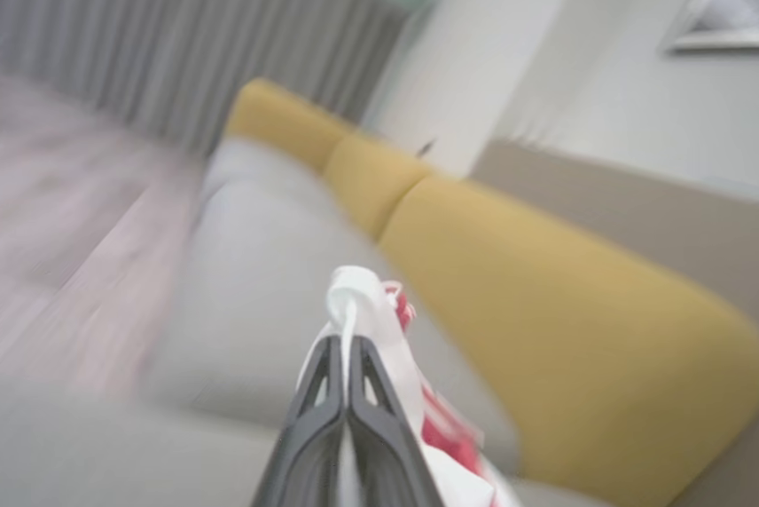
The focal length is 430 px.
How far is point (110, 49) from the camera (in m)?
2.91
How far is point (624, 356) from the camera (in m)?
0.67
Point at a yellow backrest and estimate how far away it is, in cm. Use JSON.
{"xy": [621, 360], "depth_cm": 67.0}
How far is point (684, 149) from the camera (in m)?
1.27
